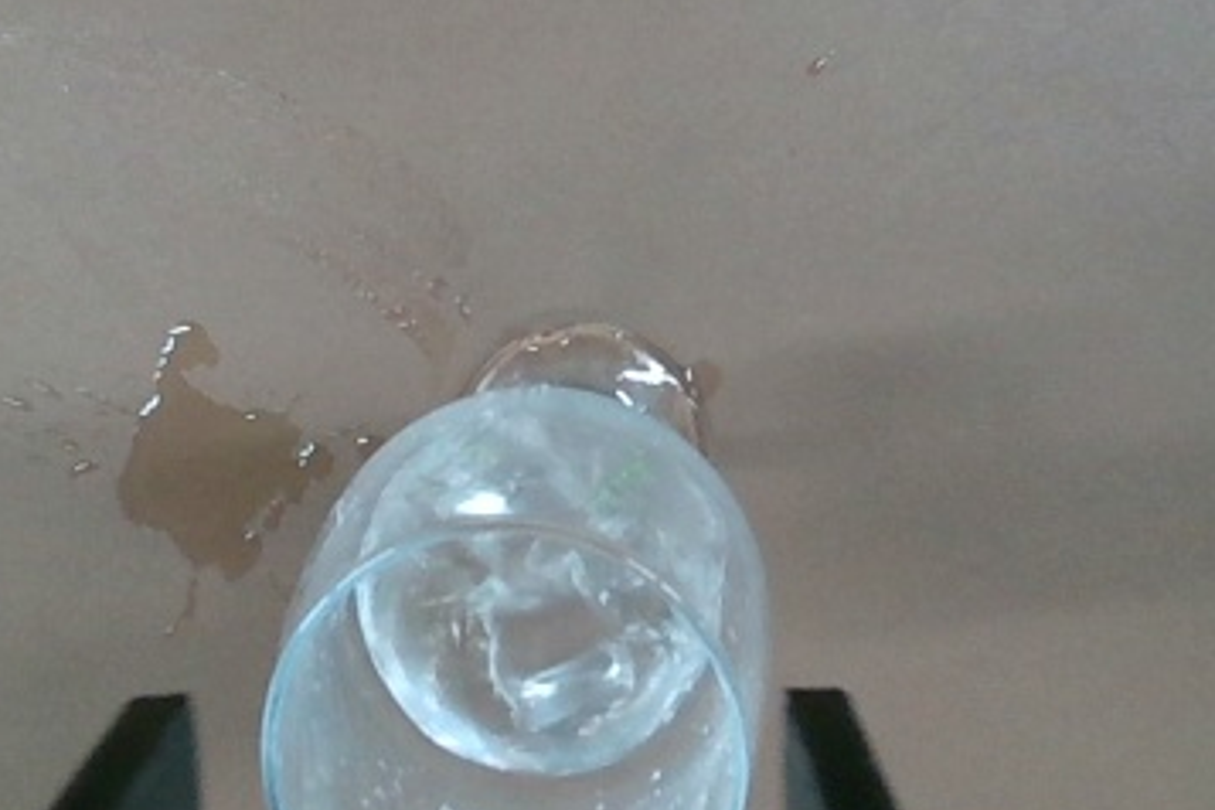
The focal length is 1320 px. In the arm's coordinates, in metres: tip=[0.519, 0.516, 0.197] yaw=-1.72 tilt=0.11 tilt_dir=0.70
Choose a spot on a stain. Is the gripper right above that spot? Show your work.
Stain: at (216, 474)
Going straight down, the gripper lands at: (534, 606)
Error right in the picture ≈ -0.106 m
Error up in the picture ≈ -0.009 m (measured parallel to the ground, though from here the point appears above the landing spot)
Picture right, in the arm's axes = (cos(yaw), sin(yaw)) = (cos(-1.72), sin(-1.72)) = (-0.149, -0.989)
Picture up, in the arm's axes = (-sin(yaw), cos(yaw)) = (0.989, -0.149)
Move = error right * picture right + error up * picture up = -0.106 * (-0.149, -0.989) + (-0.009) * (0.989, -0.149) = (0.007, 0.106) m
New position = tip + move = (0.519, 0.516) + (0.007, 0.106) = (0.526, 0.622) m
Length of the move = sqrt(0.007^2 + 0.106^2) = 0.106 m
Lined up (within 0.02 m)? 0.106 >= 0.02, so no
